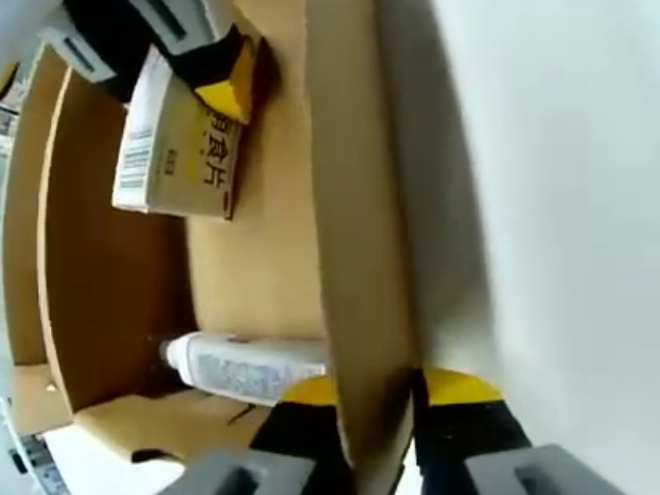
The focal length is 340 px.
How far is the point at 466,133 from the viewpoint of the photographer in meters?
0.133

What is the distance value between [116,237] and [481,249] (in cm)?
19.2

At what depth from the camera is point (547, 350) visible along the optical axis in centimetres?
11.7

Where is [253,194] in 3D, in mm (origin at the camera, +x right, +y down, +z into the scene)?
(-41, -27, 174)

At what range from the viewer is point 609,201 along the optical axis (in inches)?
4.18

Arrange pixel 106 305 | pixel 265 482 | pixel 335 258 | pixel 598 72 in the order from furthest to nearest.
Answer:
pixel 106 305, pixel 598 72, pixel 335 258, pixel 265 482

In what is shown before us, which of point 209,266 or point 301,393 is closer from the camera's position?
point 301,393

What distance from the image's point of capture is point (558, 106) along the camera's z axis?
11.5 cm

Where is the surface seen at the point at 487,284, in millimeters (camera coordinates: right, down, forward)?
(65, 16, 129)

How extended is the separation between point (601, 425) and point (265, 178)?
0.209m

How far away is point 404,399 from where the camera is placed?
4.28 inches

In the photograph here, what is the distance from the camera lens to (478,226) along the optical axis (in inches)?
5.16

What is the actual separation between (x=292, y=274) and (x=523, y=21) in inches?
6.86

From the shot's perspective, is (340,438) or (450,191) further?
(450,191)

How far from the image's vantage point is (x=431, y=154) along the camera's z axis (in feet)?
0.458

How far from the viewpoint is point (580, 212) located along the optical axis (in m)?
0.112

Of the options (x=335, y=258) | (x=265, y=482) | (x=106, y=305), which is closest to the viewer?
(x=265, y=482)

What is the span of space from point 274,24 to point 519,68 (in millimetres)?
143

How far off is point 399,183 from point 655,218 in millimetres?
121

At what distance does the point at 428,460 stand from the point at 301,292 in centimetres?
11.0

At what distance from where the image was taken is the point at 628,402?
0.320 ft

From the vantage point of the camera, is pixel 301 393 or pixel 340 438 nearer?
pixel 340 438

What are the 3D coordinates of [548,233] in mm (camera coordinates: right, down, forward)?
(89, -5, 118)
